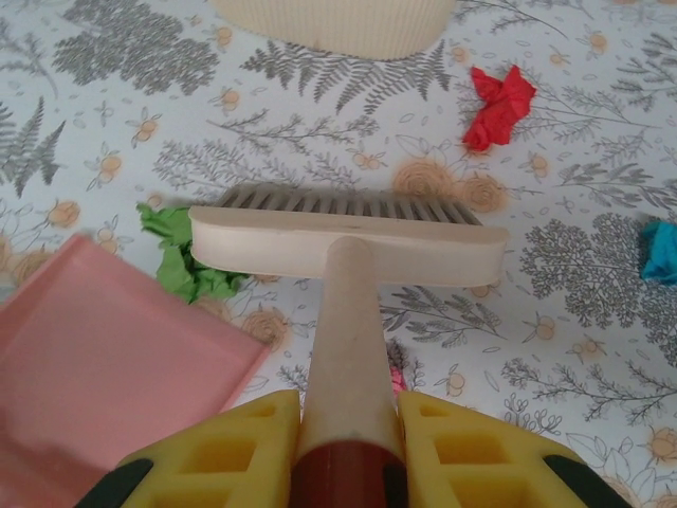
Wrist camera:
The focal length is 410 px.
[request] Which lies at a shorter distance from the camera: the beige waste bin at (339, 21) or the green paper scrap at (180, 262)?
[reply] the green paper scrap
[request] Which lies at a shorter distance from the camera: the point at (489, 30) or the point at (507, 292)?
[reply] the point at (507, 292)
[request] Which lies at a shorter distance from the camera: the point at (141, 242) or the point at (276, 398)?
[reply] the point at (276, 398)
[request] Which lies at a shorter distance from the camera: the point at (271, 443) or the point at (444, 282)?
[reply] the point at (271, 443)
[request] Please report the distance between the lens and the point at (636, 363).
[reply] 25.6 cm
